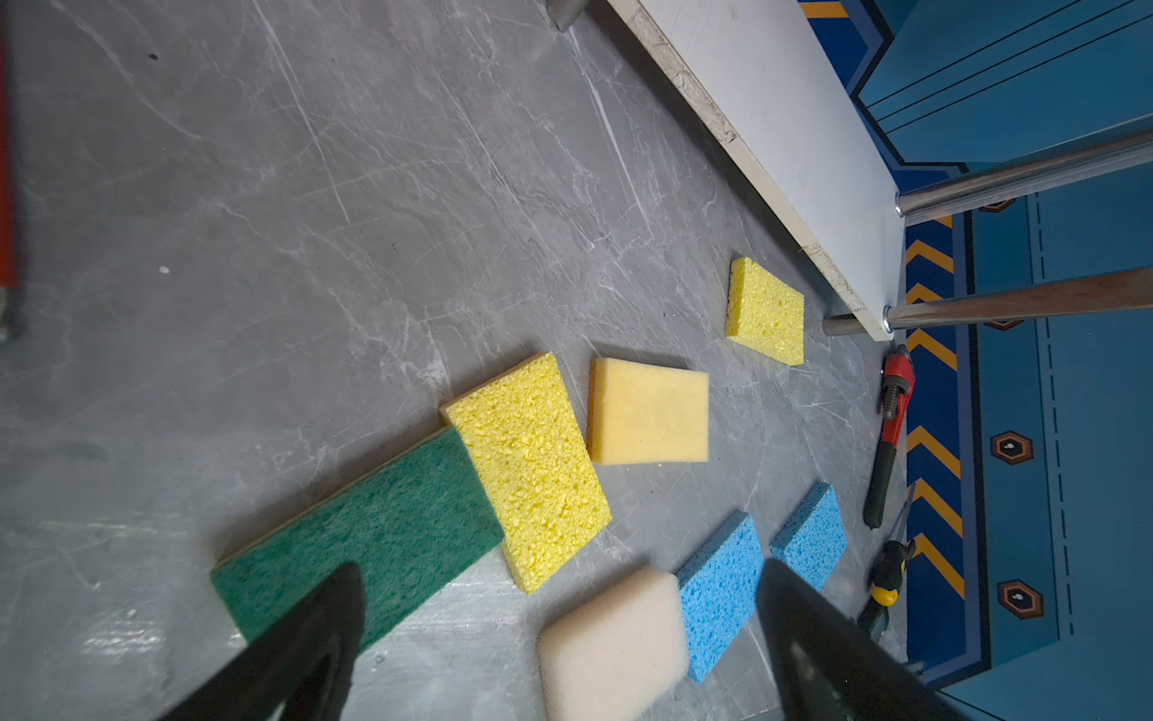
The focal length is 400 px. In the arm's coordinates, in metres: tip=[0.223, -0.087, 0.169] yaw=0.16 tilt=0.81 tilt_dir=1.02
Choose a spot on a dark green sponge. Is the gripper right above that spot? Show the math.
Dark green sponge: pixel (410, 521)
Spot straight below the gripper: (412, 487)
Gap right in the picture ≈ 0.000 m
Gap up in the picture ≈ -0.015 m
Picture right, in the arm's axes = (cos(yaw), sin(yaw)) = (cos(0.16), sin(0.16)) = (0.987, 0.159)
Picture up, in the arm's axes = (-sin(yaw), cos(yaw)) = (-0.159, 0.987)
Move = gap right · picture right + gap up · picture up = 0.000 · (0.987, 0.159) + (-0.015) · (-0.159, 0.987) = (0.002, -0.015) m
New position = tip + move = (0.223, -0.087) + (0.002, -0.015) = (0.225, -0.102) m
Length of the move = √(0.002² + (-0.015)²) = 0.015 m
Lined up (within 0.02 m)? 0.015 < 0.02, so yes
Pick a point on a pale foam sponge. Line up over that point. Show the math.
Pale foam sponge: pixel (614, 652)
Spot straight below the gripper: (412, 487)
Gap right in the picture ≈ 0.132 m
Gap up in the picture ≈ -0.111 m
Picture right, in the arm's axes = (cos(yaw), sin(yaw)) = (cos(0.16), sin(0.16)) = (0.987, 0.159)
Picture up, in the arm's axes = (-sin(yaw), cos(yaw)) = (-0.159, 0.987)
Move = gap right · picture right + gap up · picture up = 0.132 · (0.987, 0.159) + (-0.111) · (-0.159, 0.987) = (0.148, -0.089) m
New position = tip + move = (0.223, -0.087) + (0.148, -0.089) = (0.371, -0.176) m
Length of the move = √(0.148² + (-0.089)²) = 0.173 m
Already lined up (within 0.02 m)? 0.173 ≥ 0.02, so no
